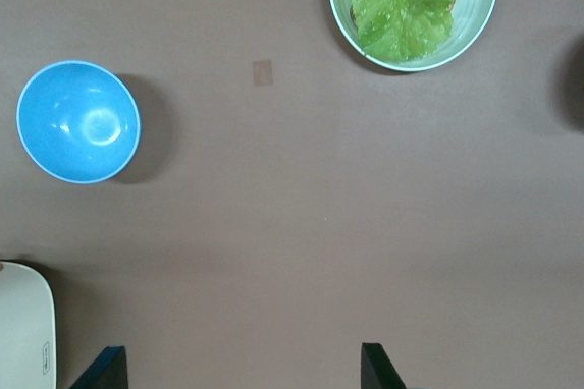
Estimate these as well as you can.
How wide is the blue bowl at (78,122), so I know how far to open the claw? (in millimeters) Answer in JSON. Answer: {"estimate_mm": 136}
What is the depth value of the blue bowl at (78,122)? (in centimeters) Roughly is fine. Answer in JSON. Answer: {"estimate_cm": 48}
